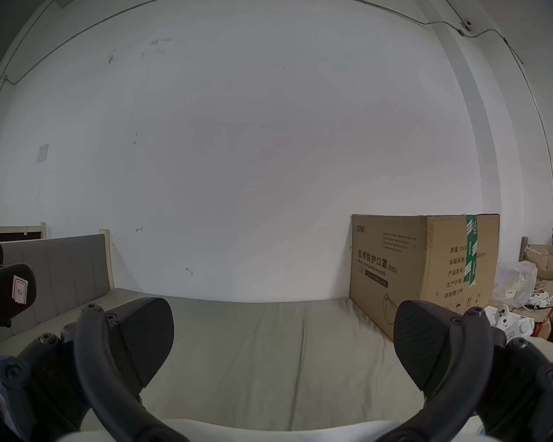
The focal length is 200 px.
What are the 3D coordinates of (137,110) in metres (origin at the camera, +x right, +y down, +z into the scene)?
(-0.946, -0.715, 1.018)

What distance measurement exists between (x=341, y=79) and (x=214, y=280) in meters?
1.485

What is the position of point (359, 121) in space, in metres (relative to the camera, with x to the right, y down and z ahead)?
(0.517, -0.614, 1.089)

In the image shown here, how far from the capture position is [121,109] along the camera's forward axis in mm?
1008

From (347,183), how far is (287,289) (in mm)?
693

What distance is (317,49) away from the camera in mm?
1056

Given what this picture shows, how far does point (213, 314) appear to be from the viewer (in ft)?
2.952

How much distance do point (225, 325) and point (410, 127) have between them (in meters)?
1.621

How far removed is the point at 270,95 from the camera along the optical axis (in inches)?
41.81

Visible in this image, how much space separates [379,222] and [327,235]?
339mm

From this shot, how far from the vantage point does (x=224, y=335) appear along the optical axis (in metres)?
0.724

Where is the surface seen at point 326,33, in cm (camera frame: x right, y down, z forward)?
(36.9, -140.4, 105.0)

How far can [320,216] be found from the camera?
1.101 metres

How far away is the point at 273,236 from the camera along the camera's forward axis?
1092 millimetres

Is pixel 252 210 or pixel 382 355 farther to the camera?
pixel 252 210

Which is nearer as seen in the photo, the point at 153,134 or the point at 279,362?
the point at 279,362

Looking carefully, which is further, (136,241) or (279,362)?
(136,241)

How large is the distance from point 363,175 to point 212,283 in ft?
3.521

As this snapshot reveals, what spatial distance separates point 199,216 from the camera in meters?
1.067

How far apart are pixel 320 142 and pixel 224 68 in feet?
2.648

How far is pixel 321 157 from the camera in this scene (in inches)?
42.88
